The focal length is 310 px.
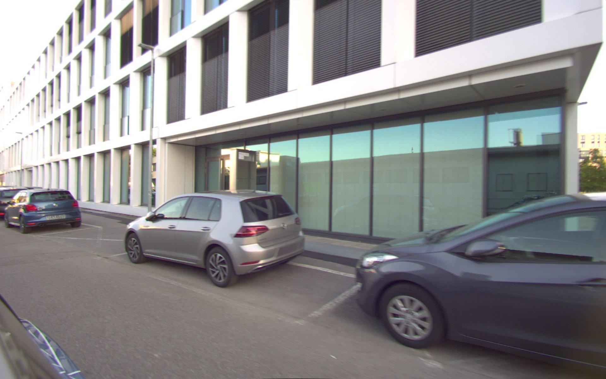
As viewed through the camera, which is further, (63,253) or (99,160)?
(99,160)

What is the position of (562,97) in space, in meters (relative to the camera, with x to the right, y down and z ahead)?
(5.20, -1.73, 6.19)

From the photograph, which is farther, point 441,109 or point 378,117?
point 378,117

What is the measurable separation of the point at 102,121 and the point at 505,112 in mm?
20114

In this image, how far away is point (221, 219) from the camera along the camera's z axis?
16.2ft

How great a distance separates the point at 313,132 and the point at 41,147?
31.0 meters

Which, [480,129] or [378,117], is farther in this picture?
[378,117]

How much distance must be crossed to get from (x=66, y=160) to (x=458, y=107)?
27.2 meters

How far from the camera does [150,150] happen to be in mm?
14479

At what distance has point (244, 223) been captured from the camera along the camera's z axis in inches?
187

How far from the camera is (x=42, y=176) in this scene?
29342 mm

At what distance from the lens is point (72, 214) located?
1114 centimetres

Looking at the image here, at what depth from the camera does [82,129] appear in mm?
20351

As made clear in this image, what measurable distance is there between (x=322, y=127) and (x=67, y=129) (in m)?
23.6

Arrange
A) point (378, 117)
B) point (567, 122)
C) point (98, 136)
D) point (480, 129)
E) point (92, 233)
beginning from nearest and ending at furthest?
point (567, 122), point (480, 129), point (378, 117), point (92, 233), point (98, 136)

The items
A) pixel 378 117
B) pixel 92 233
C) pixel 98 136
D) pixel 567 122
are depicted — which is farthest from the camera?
pixel 98 136

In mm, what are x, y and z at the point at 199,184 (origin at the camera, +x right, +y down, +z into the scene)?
(-4465, -184, 14236)

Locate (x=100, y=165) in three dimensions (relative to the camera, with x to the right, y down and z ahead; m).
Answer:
(-11.69, -1.32, 18.58)

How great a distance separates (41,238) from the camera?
9130 millimetres

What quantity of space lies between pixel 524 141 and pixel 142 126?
15.1 metres

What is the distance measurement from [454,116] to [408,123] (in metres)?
1.23

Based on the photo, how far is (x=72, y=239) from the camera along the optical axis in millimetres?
9115

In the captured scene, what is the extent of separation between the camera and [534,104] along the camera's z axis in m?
6.53
